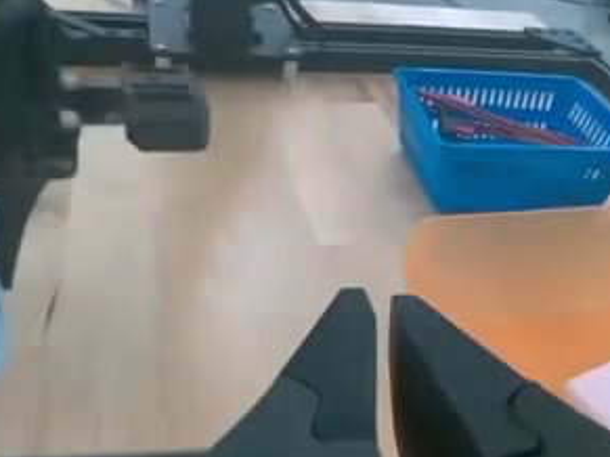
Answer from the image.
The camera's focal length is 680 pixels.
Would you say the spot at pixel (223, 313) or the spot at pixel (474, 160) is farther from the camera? The spot at pixel (474, 160)
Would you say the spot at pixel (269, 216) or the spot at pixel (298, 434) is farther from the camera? The spot at pixel (269, 216)
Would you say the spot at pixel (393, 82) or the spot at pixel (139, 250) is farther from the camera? The spot at pixel (393, 82)
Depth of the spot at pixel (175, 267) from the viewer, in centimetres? Approx. 37.4 centimetres
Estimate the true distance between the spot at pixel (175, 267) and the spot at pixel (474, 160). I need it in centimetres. Approx. 19.0 centimetres
